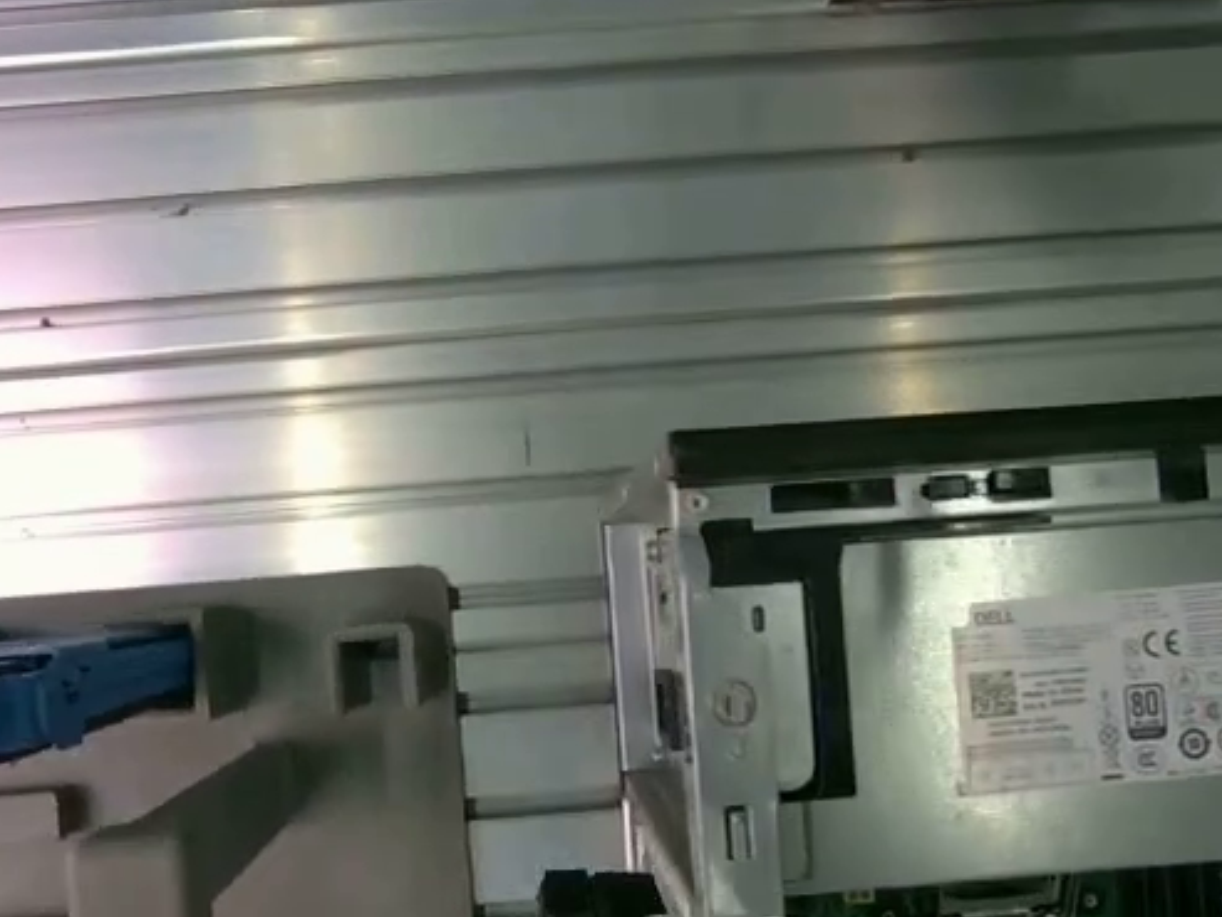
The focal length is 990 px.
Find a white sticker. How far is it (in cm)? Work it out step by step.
Position in the image: (1171, 682)
Endpoints: (1119, 593), (1134, 779)
Apparent span = √((1134 - 1119)² + (779 - 593)²) = 187 px
Actual span ≈ 4.1 cm
Depth = focal length × actual span / apparent span = 990 × 4.1 / 187 = 21.7 cm
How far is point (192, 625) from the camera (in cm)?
32.9
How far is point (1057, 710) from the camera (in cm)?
21.6
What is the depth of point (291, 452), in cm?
37.6
